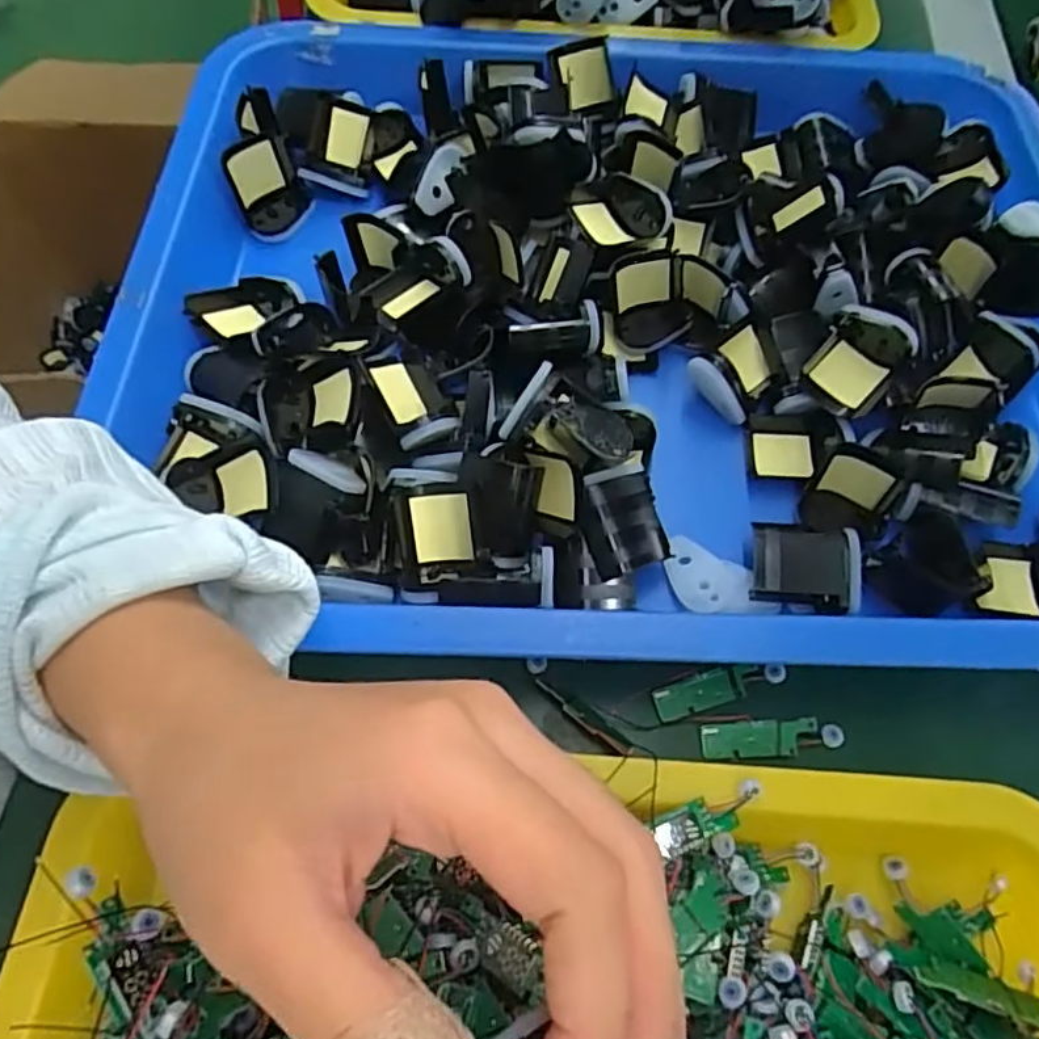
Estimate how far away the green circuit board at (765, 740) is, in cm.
27.8
